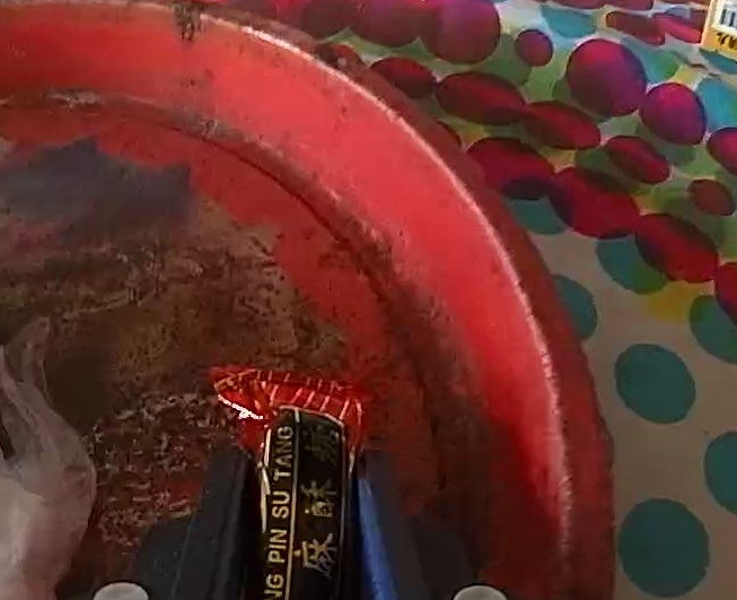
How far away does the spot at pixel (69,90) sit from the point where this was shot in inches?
It's about 9 inches away.

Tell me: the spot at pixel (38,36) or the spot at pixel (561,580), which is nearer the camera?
Should be the spot at pixel (561,580).

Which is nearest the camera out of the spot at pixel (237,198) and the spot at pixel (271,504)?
the spot at pixel (271,504)

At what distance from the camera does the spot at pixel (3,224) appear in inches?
Estimated at 7 inches.

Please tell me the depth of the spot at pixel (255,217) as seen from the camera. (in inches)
It's roughly 8 inches from the lens.

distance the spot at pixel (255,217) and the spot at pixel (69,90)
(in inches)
Around 4 inches, point to point.

